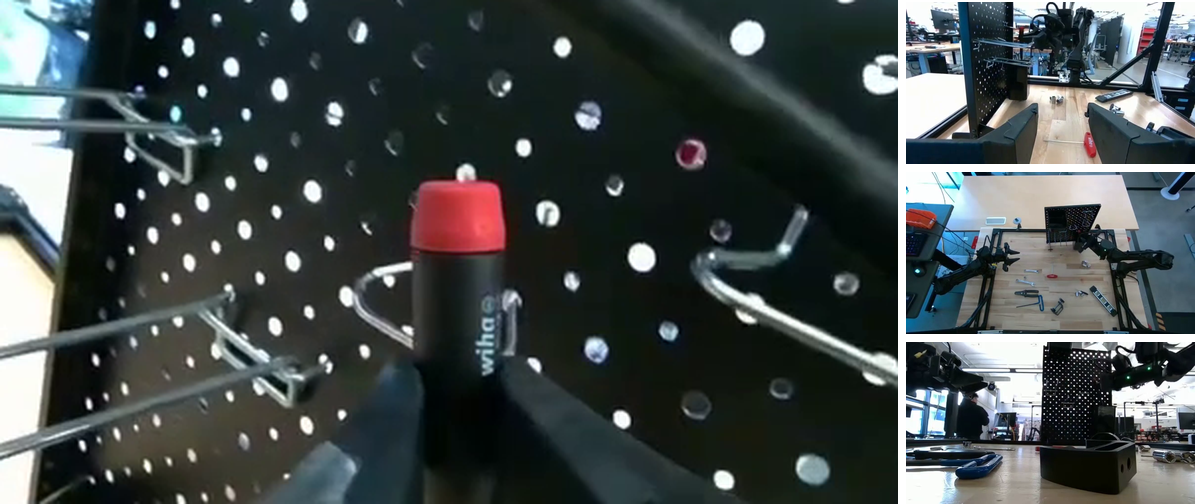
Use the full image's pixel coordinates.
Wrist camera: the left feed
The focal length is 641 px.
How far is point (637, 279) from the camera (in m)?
0.151
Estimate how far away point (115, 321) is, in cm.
26.7
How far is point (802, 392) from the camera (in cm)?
13.5
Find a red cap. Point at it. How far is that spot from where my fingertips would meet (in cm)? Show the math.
Where the fingertips would meet: at (461, 386), depth: about 10.9 cm
Red cap: at (455, 216), depth: about 9.7 cm
Ahead = object depth - fingertip depth = 9.7 - 10.9 = -1.2 cm
Right of the fingertips: about -0.2 cm
Down from the fingertips: about -2.8 cm
Straight-line distance = sqrt(ahead^2 + right^2 + down^2) = sqrt((-1.2)^2 + (-0.2)^2 + (-2.8)^2) = 3.1 cm
